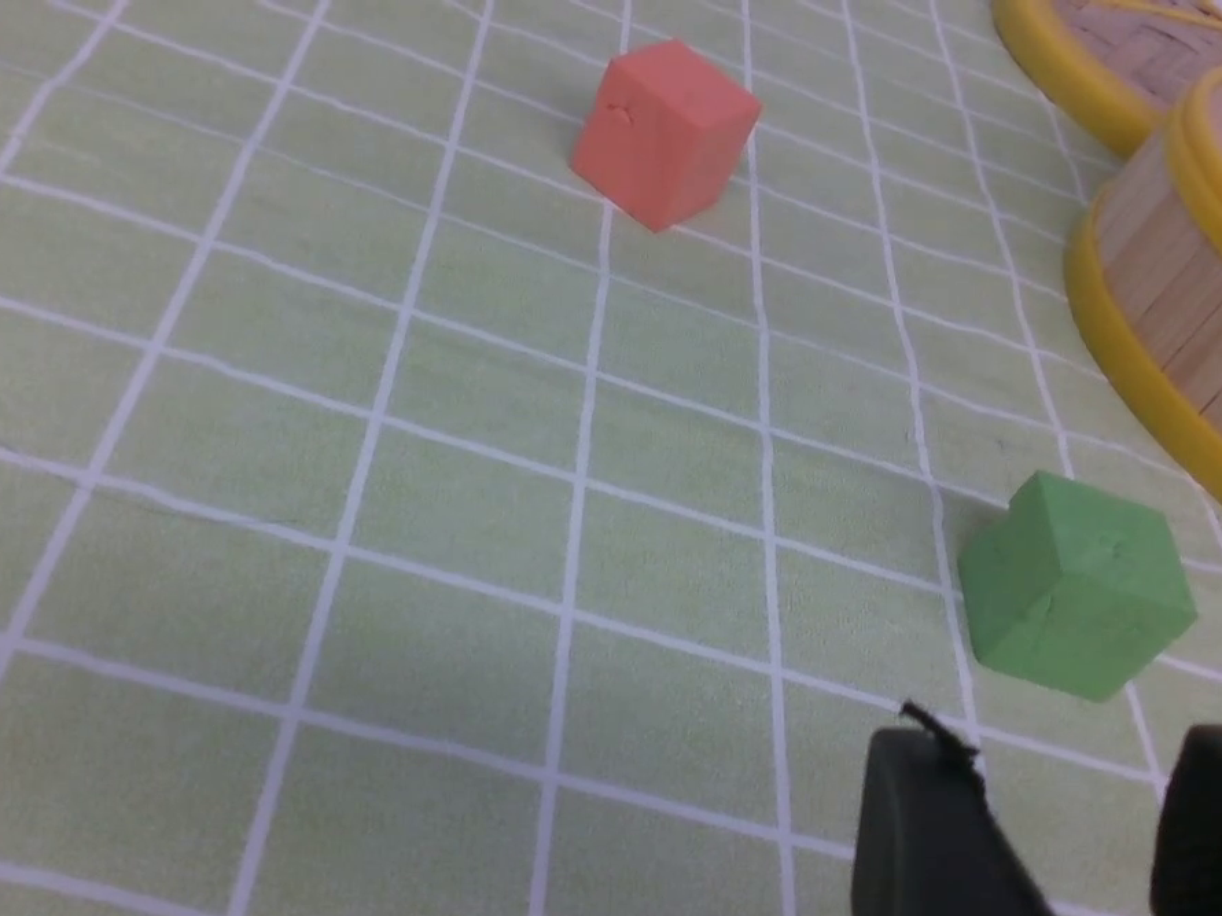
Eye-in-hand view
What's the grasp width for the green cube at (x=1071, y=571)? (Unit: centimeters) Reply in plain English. To grasp the green cube at (x=1071, y=571), the gripper must open about 5.3 centimetres.
